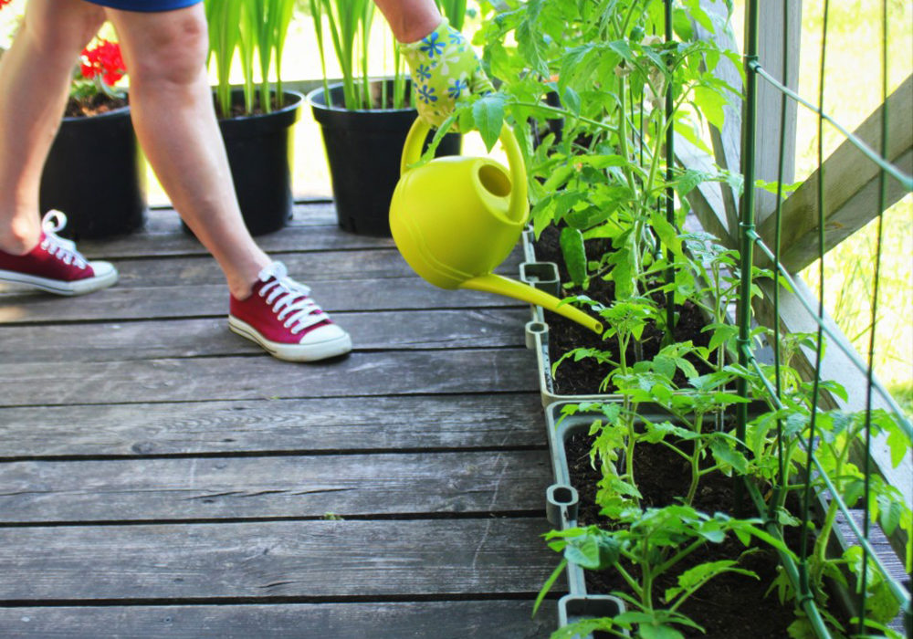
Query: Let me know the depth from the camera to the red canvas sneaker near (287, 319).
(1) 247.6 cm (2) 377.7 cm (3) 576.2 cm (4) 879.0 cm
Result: (1) 247.6 cm
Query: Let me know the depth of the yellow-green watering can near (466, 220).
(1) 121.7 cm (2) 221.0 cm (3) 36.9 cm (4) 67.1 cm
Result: (2) 221.0 cm
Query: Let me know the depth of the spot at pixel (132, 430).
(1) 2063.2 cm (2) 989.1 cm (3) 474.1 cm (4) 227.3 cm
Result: (4) 227.3 cm
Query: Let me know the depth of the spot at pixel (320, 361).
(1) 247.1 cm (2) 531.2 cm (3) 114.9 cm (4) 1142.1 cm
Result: (1) 247.1 cm
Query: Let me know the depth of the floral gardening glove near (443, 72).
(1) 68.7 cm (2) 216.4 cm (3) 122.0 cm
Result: (2) 216.4 cm
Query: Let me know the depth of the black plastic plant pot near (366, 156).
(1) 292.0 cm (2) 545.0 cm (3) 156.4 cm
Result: (1) 292.0 cm
